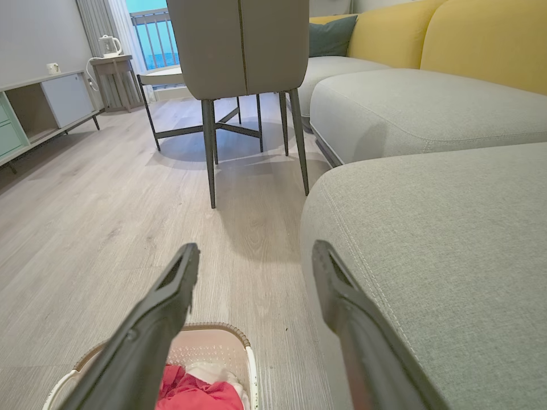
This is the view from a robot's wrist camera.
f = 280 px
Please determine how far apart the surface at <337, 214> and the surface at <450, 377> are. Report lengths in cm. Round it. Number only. 25
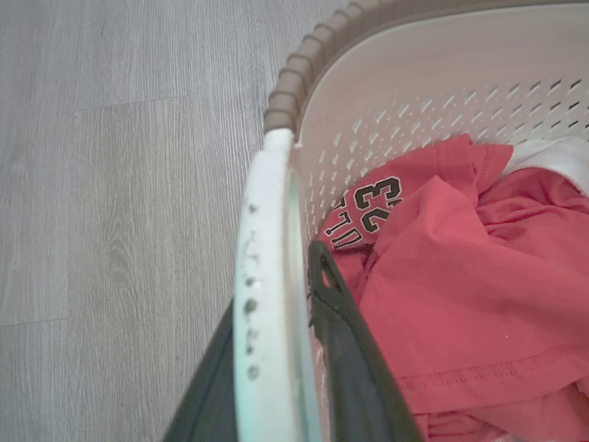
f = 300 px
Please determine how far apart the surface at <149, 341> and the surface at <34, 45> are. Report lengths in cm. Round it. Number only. 54
